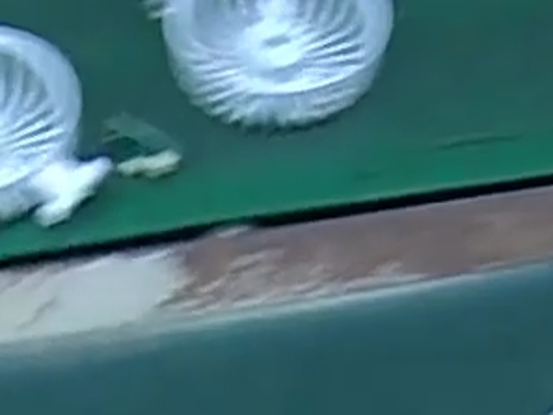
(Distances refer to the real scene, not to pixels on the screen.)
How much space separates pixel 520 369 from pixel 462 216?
0.086m

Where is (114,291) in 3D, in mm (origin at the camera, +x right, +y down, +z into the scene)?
(-63, 33, 442)

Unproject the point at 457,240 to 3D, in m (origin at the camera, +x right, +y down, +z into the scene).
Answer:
(0.073, 0.014, 0.461)

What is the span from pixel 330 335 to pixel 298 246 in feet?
0.156

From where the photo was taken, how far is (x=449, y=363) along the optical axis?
415 millimetres

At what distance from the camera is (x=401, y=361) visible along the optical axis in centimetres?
41.6

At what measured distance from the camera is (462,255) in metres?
0.452

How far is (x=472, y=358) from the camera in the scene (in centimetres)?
41.6

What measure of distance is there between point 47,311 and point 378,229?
13.8cm

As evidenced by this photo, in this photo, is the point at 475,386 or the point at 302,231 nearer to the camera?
the point at 475,386

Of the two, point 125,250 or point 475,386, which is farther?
point 125,250

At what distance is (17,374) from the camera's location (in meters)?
0.420

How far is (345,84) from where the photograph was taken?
0.504m

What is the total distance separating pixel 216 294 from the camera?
1.445 ft

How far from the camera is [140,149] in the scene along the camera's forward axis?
47.4 centimetres

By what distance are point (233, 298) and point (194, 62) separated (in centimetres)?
11.4

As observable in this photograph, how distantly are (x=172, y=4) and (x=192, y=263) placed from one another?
0.388ft

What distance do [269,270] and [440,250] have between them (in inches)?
2.75

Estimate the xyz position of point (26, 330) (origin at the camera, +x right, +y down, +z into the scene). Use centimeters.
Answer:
(-9.6, 4.7, 43.2)

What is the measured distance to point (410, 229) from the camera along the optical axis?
46.7 cm
